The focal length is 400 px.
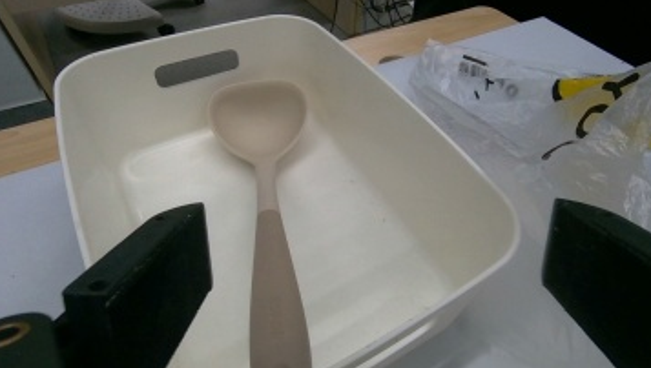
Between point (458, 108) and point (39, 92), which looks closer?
point (458, 108)

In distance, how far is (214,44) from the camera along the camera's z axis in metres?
0.33

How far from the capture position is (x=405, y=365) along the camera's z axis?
24.2 cm

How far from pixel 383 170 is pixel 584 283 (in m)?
0.23

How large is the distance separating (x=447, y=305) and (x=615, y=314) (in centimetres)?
10.8

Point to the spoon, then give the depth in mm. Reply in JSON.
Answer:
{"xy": [272, 279], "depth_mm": 175}

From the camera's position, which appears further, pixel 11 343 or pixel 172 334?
pixel 172 334

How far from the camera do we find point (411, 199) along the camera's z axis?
0.953 feet

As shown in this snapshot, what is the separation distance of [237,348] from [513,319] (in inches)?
7.25

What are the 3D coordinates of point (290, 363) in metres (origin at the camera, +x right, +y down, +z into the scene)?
(-0.012, 0.063, 0.137)

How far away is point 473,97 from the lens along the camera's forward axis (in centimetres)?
42.8

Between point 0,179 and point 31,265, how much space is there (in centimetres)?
10.0

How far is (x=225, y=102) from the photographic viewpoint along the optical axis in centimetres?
34.9

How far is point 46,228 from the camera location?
0.30 m

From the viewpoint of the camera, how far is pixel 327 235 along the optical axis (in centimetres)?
30.2

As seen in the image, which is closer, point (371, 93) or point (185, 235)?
point (185, 235)

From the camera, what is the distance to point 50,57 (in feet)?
4.96

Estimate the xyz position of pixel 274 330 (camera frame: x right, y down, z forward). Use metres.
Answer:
(-0.019, 0.056, 0.149)
